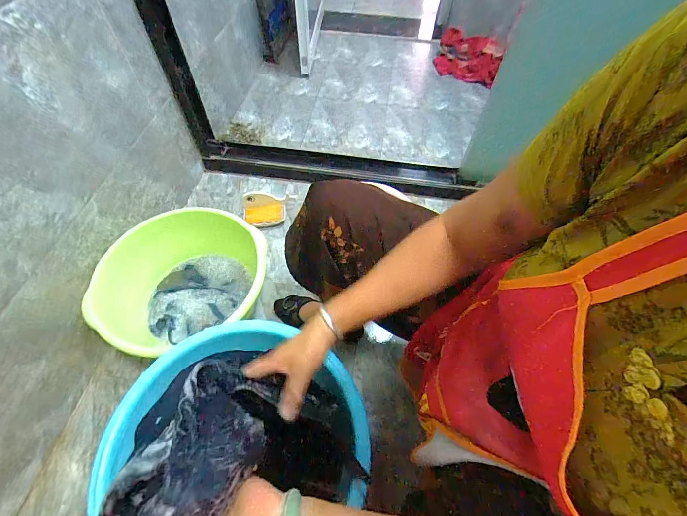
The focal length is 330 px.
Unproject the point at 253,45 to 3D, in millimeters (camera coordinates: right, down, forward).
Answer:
(-360, -848, 1301)

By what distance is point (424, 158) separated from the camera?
123.3cm

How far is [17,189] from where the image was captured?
546 millimetres

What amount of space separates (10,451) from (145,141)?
698 millimetres

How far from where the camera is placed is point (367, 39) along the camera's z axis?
1.631 meters

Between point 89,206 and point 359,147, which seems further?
point 359,147

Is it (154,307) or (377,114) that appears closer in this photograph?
(154,307)

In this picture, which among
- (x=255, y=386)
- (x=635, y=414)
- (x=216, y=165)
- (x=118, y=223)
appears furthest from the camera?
(x=216, y=165)

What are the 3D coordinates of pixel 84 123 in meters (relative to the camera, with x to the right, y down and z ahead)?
(-0.520, -0.270, 0.653)

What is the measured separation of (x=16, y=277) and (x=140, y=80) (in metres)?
0.520

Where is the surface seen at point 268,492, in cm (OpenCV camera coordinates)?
(-6.7, 21.0, 29.2)

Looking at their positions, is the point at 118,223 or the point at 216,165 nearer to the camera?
the point at 118,223

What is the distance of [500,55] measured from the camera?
154.9 cm

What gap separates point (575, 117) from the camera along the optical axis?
0.690 ft

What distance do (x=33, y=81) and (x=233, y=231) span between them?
431mm

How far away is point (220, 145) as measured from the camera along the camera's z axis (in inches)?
42.76

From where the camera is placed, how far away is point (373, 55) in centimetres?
154.8

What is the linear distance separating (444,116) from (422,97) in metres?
0.138

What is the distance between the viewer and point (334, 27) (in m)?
1.603

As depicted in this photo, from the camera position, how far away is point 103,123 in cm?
70.1

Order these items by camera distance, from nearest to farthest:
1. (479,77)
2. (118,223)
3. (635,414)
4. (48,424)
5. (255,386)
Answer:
(635,414), (255,386), (48,424), (118,223), (479,77)

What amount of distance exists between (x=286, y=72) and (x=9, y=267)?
124.2cm

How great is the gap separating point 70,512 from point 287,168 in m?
0.980
